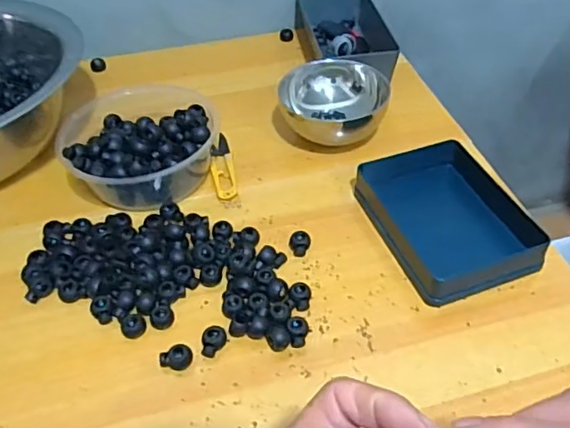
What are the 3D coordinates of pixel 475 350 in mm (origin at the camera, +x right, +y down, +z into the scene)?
(138, 99, 398)

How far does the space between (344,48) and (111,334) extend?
416 mm

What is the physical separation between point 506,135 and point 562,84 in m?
0.127

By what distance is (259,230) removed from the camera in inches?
19.26

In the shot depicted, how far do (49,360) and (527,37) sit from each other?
0.795 metres

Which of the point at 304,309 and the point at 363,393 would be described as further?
the point at 304,309

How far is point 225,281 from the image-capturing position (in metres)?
0.456

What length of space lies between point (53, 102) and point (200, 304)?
270 mm

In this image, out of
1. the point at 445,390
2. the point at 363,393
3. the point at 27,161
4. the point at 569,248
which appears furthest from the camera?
the point at 569,248

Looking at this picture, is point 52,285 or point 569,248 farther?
point 569,248

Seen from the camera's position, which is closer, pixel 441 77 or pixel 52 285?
pixel 52 285

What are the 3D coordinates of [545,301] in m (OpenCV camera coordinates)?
(0.204, 0.069, 0.427)

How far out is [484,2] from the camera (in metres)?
0.785

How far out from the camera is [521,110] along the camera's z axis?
96.3 centimetres

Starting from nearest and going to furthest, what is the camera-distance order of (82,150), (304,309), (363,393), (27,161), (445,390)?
(363,393) < (445,390) < (304,309) < (82,150) < (27,161)

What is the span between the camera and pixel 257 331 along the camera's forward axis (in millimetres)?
407

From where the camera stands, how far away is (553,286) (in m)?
0.436

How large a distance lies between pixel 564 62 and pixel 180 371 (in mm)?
829

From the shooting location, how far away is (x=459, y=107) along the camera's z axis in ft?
2.990

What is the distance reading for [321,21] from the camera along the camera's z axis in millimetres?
735

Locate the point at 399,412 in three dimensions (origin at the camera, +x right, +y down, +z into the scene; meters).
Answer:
(0.044, 0.076, 0.213)

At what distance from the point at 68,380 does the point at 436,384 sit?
0.256 m

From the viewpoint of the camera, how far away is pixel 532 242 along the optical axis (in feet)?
1.427
